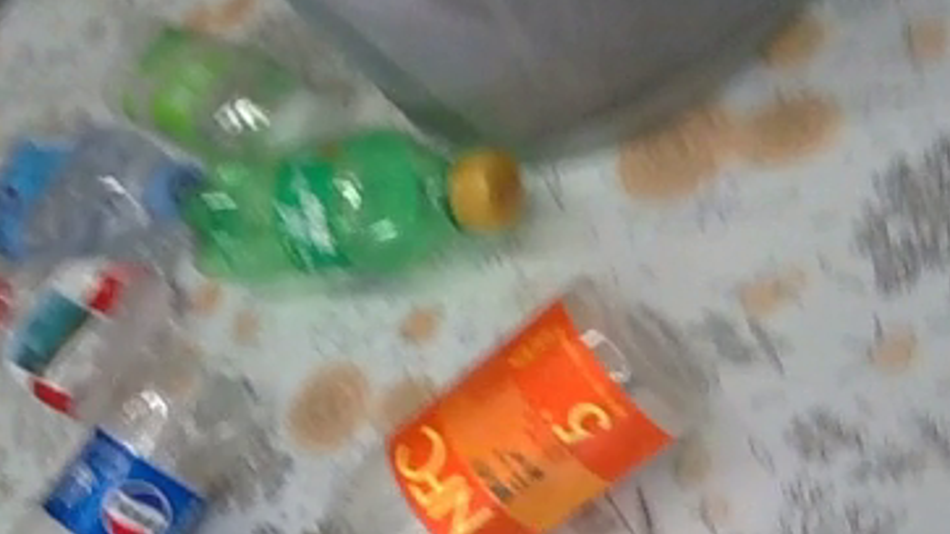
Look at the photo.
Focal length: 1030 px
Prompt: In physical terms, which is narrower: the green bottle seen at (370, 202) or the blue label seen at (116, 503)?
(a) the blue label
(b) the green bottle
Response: (a) the blue label

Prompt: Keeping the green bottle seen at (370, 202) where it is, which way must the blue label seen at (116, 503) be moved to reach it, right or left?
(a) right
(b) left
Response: (a) right

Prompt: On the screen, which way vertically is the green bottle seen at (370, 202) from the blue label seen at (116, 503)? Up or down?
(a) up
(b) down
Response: (a) up

